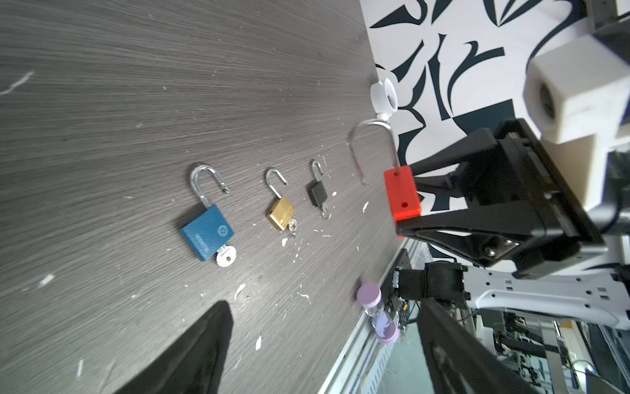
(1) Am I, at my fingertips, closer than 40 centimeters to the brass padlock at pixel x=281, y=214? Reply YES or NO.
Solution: YES
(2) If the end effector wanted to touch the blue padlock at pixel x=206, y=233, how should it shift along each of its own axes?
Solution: left 10.3 centimeters, down 3.6 centimeters, forward 10.2 centimeters
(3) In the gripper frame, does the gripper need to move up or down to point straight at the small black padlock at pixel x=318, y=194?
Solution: down
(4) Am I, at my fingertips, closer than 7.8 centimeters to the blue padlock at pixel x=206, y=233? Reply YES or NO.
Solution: NO
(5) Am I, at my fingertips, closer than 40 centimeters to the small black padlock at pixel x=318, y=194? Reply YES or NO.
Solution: YES
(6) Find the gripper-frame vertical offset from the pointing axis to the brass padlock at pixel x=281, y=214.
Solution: down 6.3 centimeters
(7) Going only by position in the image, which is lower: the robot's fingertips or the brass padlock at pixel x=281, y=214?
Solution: the robot's fingertips
